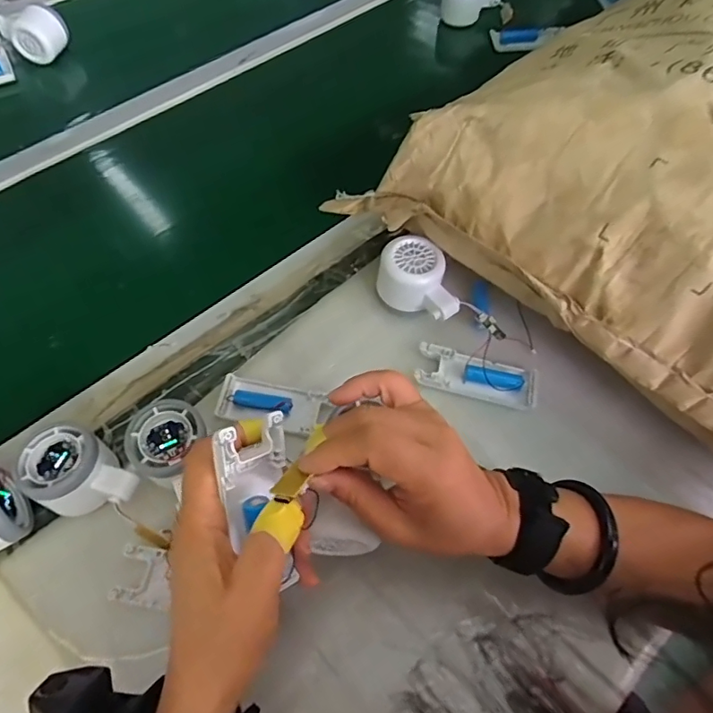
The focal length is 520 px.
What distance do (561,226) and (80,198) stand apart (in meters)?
0.688

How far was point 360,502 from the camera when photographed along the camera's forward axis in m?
0.280

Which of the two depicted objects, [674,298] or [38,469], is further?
[38,469]

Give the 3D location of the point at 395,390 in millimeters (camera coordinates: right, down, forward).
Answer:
(23, 20, 311)

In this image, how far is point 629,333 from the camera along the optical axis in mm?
362

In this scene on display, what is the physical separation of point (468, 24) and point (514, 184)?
1.719 ft

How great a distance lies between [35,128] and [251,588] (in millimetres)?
728

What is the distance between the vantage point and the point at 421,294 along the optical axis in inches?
18.14

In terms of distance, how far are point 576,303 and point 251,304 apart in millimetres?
294

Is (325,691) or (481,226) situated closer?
(325,691)

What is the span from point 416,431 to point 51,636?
0.300 meters

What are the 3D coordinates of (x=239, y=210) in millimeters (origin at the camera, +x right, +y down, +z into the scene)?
(-175, -220, 775)

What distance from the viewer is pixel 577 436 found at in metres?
0.440

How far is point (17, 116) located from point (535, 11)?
79.8 cm

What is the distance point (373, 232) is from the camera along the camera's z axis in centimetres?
55.1

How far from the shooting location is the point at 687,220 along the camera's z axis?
320 millimetres

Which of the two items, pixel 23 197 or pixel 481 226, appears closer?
pixel 481 226

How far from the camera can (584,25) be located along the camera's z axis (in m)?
0.477

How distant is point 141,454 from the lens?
0.378 meters

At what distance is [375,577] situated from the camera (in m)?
0.385

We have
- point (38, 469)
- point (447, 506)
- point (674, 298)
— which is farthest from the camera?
point (38, 469)

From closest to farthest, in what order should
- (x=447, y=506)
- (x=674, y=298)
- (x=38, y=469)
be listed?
1. (x=447, y=506)
2. (x=674, y=298)
3. (x=38, y=469)

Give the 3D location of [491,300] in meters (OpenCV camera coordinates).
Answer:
(0.127, -0.053, 0.488)
